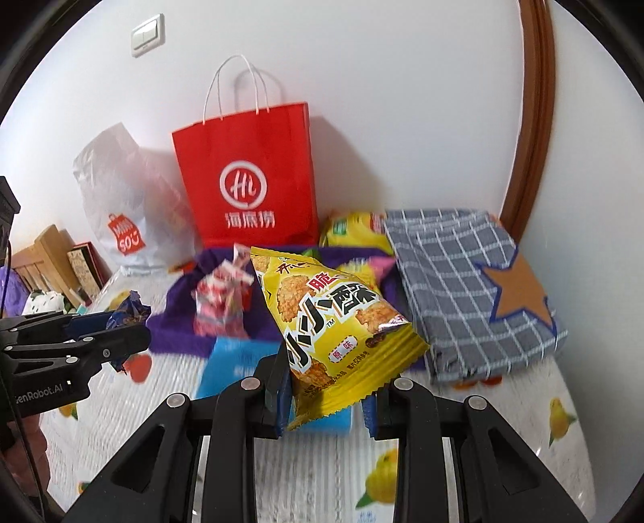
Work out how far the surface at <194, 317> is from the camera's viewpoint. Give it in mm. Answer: 342 mm or so.
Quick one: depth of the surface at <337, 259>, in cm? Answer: I'd say 42.7 cm.
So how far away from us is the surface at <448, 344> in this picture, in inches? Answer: Roughly 10.0 in.
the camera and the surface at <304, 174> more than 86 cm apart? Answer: no
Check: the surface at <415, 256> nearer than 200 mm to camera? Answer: no
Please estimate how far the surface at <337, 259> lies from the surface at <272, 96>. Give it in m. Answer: About 0.324 m, straight-line.
